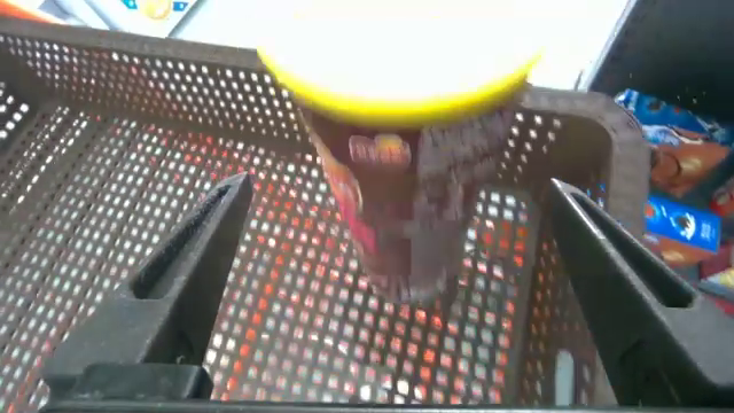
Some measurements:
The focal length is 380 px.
Which one is more in the foreground, pixel (484, 79) or pixel (380, 223)? pixel (484, 79)
Which one's nearer, pixel (553, 106) or pixel (161, 227)? pixel (553, 106)
How far is pixel (317, 71) from me, looking through this camera? Report lengths in millimetres. approx. 71 mm
Would you say pixel (317, 36) is behind pixel (677, 231), depth-wise, from the camera's view? Return a boolean. false
Estimate how far pixel (484, 79) lies from pixel (317, 71) in the physical scene. Report lengths in millimetres. approx. 31 mm
In three-dimensional space, how far apart are pixel (161, 227) and pixel (380, 223)? Report lengths in millimetres. approx. 254 mm
